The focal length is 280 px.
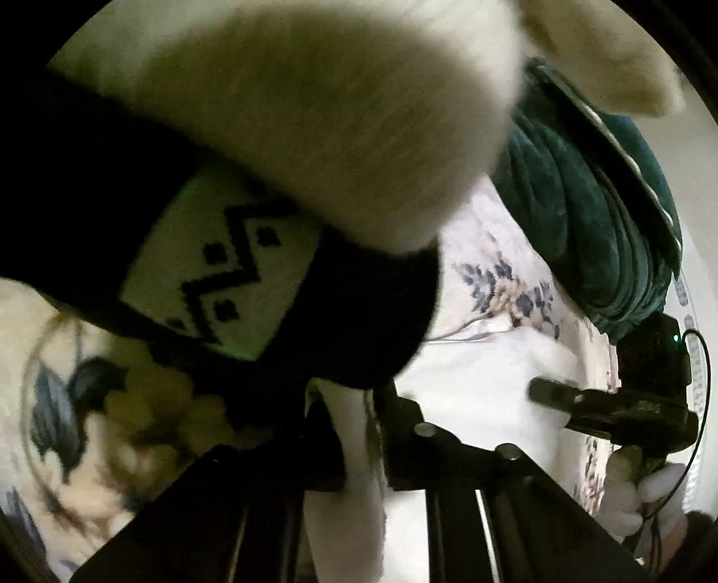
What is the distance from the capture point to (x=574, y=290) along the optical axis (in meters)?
0.318

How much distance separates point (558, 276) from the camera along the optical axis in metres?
0.325

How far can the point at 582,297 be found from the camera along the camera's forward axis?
1.036 feet
